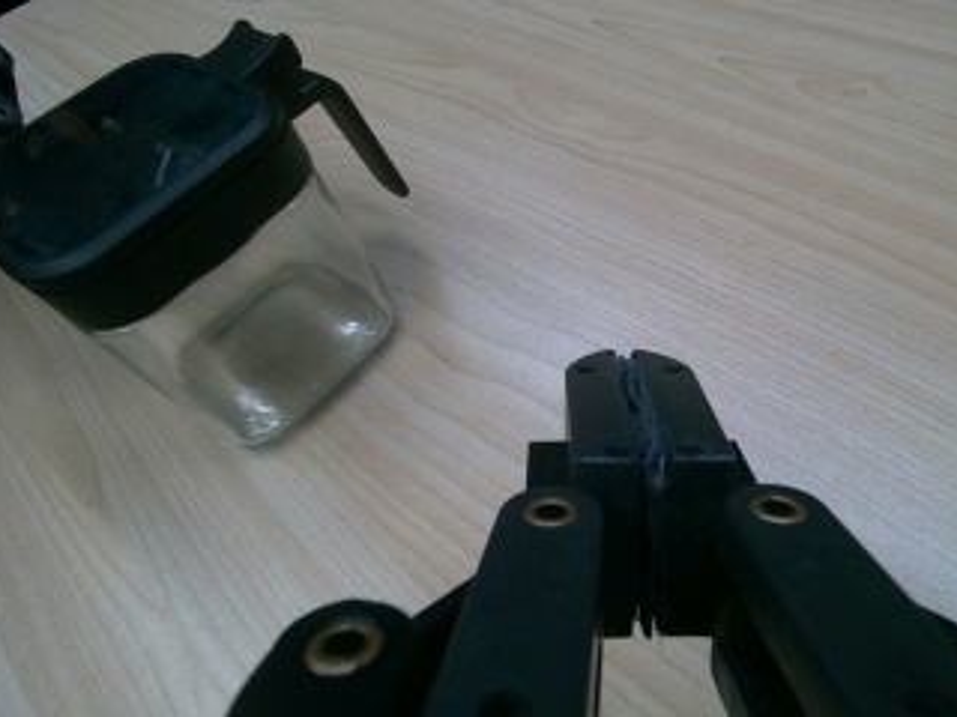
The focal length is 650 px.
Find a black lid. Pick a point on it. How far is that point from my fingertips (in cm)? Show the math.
Where the fingertips would meet: pixel (618, 396), depth ≈ 11.2 cm
Black lid: pixel (118, 198), depth ≈ 14.8 cm
Forward = object depth - fingertip depth = 14.8 - 11.2 = 3.6 cm
Right of the fingertips ≈ -11.2 cm
Down from the fingertips ≈ -4.3 cm
Distance = sqrt(forward^2 + right^2 + down^2) = sqrt(3.6^2 + (-11.2)^2 + (-4.3)^2) = 12.5 cm
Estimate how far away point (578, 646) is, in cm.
5.2
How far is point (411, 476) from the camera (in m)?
0.196
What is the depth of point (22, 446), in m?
0.230
